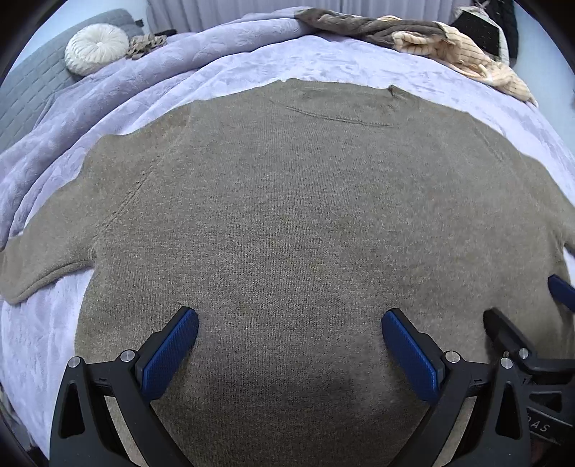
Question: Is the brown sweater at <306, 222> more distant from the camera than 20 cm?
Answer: No.

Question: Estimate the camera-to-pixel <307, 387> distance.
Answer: Approximately 8.2 cm.

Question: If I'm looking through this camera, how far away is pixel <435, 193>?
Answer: It's roughly 12.6 cm from the lens.

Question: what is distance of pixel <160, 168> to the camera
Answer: That's 14.1 cm.

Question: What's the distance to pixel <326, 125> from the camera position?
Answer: Close to 16.0 cm.

